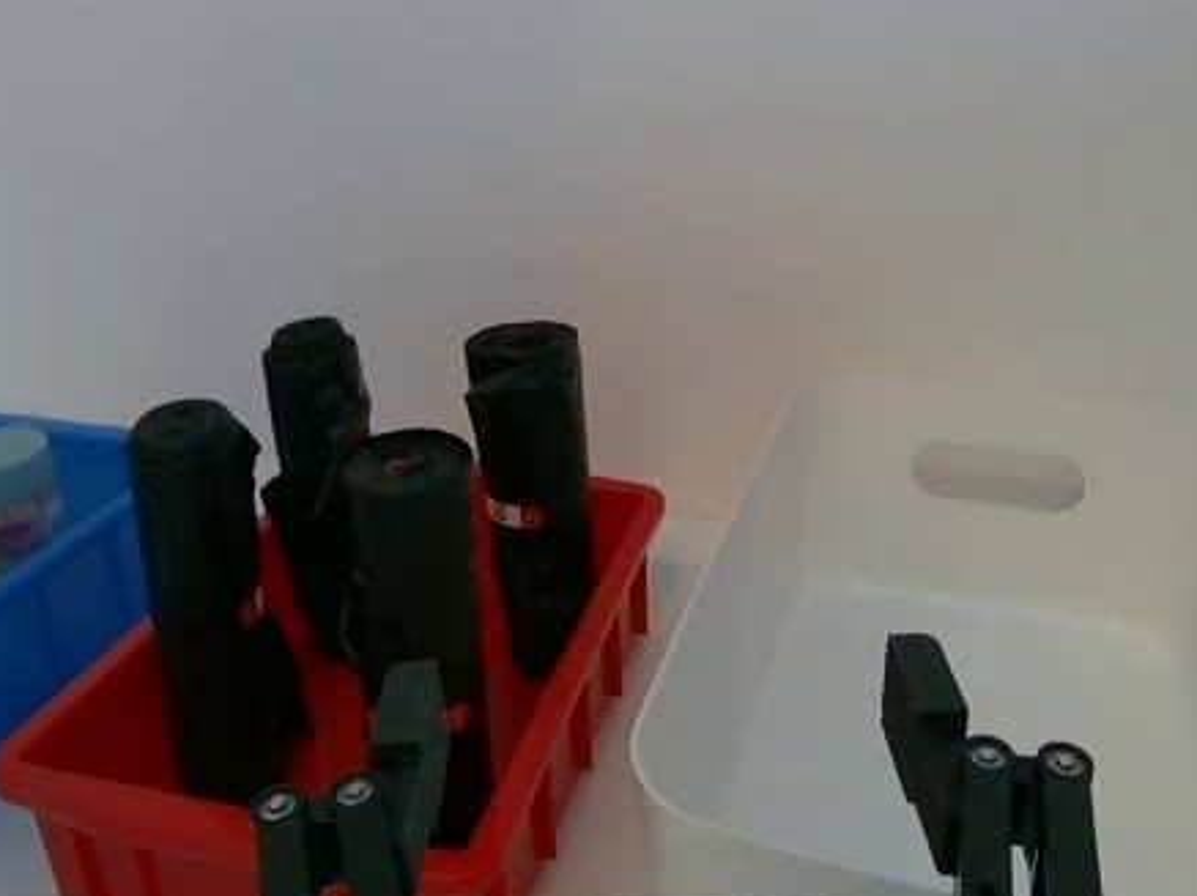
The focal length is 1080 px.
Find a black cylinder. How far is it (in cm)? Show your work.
Location: (234, 689)
Endpoints: (150, 612), (261, 594)
Span in pixels = √((261 - 150)² + (612 - 594)²) = 112 px
Physical span ≈ 3.8 cm
Distance = focal length · physical span / span in pixels = 1080 · 3.8 / 112 = 36.6 cm
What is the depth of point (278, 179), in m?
0.625
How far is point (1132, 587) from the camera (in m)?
0.499
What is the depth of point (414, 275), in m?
0.623
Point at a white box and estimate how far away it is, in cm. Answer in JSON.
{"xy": [1116, 604], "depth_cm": 50.4}
